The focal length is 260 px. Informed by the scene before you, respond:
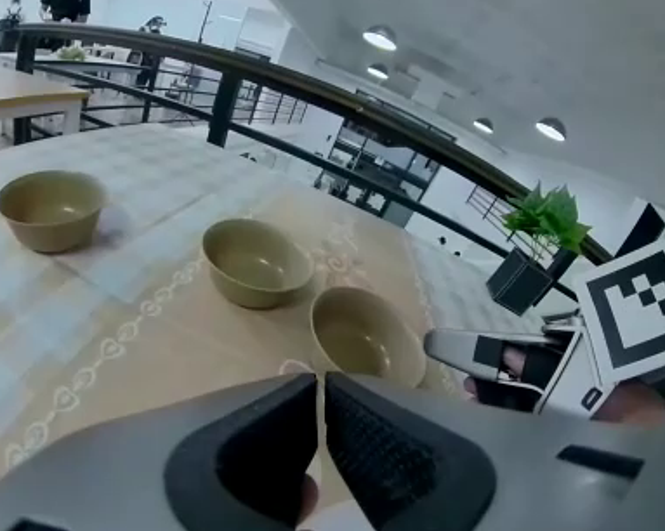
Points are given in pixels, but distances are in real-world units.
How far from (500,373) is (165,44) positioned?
3.832ft

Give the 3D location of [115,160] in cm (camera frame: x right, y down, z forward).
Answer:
(-37.6, -17.7, 35.0)

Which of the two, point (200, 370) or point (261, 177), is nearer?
point (200, 370)

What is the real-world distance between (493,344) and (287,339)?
17.4cm

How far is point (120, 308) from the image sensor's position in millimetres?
184

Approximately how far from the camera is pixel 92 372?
13.7 cm

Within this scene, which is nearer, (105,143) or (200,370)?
(200,370)

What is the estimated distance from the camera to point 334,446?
10.0cm

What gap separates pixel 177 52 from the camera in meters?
0.638

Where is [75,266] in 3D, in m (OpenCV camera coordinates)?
(-0.241, 0.006, 0.185)

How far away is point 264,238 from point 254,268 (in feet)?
0.121

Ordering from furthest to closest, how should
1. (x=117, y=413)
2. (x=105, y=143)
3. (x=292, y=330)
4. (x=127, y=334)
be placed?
1. (x=105, y=143)
2. (x=292, y=330)
3. (x=127, y=334)
4. (x=117, y=413)

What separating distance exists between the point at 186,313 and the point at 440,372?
0.274m

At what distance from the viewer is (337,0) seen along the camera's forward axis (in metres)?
3.207

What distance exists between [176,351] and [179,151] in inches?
18.92

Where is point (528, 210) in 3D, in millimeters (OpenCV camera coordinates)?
(372, -97, 430)

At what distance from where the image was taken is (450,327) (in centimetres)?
38.8

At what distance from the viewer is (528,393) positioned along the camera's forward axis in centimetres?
15.6

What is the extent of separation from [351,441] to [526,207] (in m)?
0.538

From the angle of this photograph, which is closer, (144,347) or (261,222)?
(144,347)

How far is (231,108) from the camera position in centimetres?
75.8

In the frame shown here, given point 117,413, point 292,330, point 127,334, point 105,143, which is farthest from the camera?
point 105,143

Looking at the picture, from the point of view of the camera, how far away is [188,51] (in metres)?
0.631
